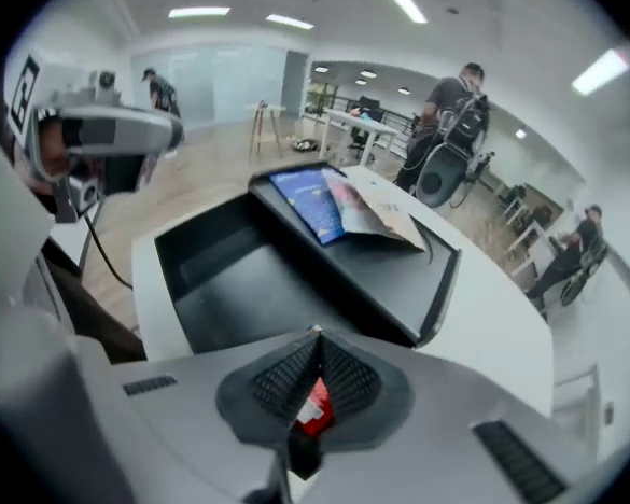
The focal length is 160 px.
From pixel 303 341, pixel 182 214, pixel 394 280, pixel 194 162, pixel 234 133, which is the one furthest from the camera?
pixel 234 133

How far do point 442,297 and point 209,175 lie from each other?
7.636 feet

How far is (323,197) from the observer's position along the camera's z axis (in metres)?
0.177

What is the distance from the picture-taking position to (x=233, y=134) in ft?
8.957

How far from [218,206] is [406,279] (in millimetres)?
214

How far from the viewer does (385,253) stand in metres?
0.148

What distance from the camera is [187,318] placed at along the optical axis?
0.470ft

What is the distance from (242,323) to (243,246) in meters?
0.099

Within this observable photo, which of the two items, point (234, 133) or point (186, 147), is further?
point (234, 133)

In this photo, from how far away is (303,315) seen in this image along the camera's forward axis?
0.544 feet

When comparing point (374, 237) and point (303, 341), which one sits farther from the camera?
point (374, 237)

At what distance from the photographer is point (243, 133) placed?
2.811 m

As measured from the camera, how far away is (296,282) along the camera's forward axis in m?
0.186

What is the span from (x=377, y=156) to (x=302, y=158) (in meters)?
1.683

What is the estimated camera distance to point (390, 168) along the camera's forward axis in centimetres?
270.3

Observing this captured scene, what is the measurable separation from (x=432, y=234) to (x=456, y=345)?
0.161 metres

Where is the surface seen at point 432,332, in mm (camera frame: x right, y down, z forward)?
(84, 59, 94)

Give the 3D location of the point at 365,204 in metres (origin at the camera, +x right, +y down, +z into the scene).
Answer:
(0.052, -0.049, 0.158)

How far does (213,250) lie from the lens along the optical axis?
0.641ft

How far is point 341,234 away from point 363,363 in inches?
4.27

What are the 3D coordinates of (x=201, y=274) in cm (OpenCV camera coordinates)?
(-13.7, 2.7, 17.5)

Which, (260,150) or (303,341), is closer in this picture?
(303,341)

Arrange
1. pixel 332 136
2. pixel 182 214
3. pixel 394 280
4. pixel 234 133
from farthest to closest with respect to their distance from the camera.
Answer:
pixel 332 136, pixel 234 133, pixel 182 214, pixel 394 280
